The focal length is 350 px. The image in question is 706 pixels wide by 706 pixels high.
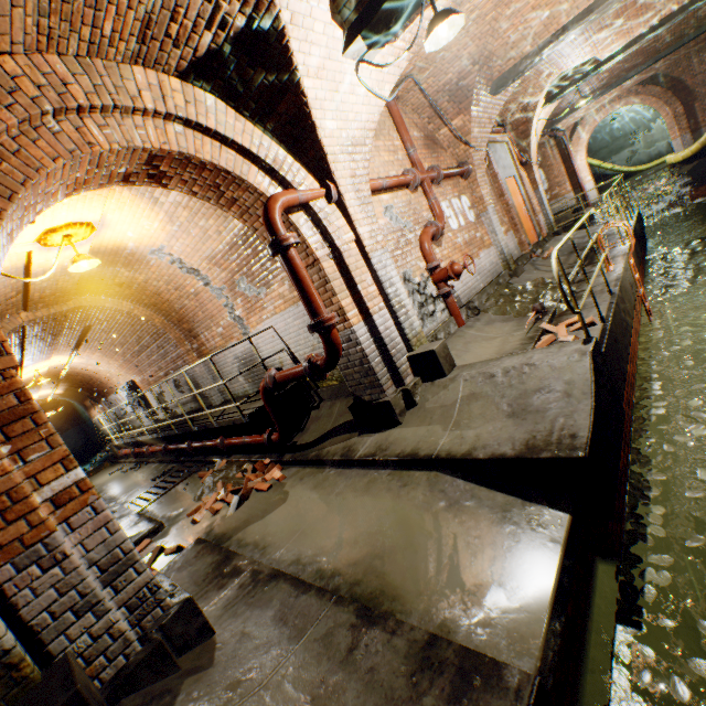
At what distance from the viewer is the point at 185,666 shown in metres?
2.49

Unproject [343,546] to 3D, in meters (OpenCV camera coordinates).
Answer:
(-0.09, 1.85, 3.37)

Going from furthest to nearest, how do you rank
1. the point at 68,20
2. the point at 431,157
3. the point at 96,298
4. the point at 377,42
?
the point at 96,298 > the point at 431,157 > the point at 377,42 > the point at 68,20

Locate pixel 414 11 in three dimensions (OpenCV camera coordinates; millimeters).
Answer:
(666, -3714, 3840)

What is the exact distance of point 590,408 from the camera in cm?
324

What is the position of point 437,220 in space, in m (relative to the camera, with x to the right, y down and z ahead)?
(1.61, -2.54, 6.75)

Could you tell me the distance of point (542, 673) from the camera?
2.07m

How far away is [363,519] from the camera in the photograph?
3.62 metres

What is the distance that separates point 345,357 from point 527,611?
3.48m

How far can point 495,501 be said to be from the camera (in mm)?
3223

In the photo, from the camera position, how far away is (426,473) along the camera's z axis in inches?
151

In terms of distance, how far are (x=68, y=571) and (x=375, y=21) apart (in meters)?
5.49

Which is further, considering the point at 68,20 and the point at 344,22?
the point at 344,22

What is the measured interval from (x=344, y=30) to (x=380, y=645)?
18.1ft

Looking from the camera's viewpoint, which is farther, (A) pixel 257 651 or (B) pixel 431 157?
(B) pixel 431 157

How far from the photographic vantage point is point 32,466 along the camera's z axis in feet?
7.82

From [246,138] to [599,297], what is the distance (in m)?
5.80

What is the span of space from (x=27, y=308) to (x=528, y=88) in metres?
13.5

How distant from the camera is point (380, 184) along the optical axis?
18.3 ft

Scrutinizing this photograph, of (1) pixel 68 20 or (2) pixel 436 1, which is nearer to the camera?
(1) pixel 68 20

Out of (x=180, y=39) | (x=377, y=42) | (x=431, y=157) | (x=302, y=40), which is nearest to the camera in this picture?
(x=180, y=39)

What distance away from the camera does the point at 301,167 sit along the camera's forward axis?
4508 millimetres

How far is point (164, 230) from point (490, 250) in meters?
6.98
